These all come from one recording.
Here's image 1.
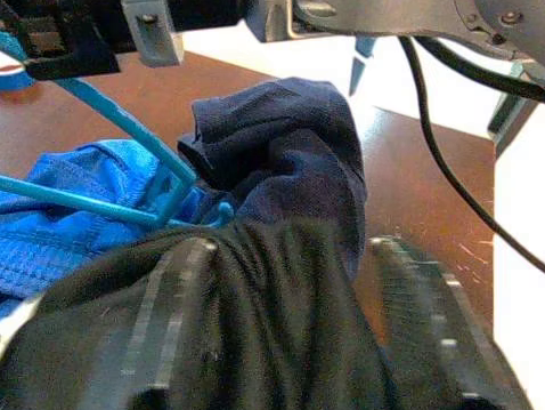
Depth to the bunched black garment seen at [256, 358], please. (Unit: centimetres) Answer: 9.4
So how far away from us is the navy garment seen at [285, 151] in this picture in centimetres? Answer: 27.3
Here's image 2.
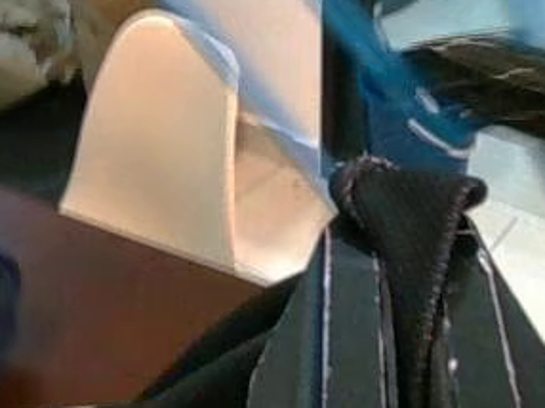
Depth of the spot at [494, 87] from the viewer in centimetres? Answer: 18.0
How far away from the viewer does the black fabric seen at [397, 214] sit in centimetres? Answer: 8.3
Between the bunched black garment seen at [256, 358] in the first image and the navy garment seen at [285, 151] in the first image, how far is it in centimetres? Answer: 19.1
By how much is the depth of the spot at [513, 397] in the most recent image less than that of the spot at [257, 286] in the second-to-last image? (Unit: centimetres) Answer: 3.9
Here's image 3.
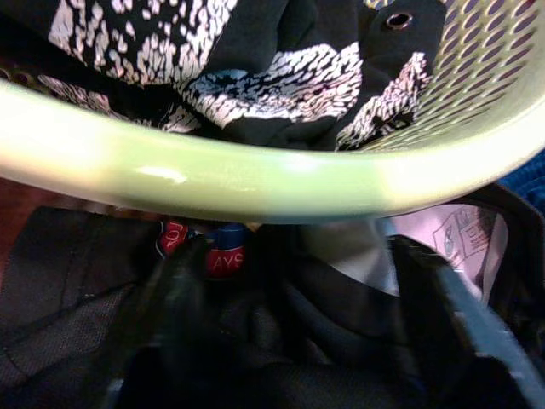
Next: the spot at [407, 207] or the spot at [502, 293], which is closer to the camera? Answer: spot at [407, 207]
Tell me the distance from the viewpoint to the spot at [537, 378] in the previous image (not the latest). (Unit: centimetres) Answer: 6.7
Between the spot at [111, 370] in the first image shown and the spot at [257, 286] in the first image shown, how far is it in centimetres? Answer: 4.4
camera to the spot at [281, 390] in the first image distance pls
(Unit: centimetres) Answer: 9.4
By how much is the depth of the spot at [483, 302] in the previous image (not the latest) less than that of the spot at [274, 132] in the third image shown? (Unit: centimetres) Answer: 4.1
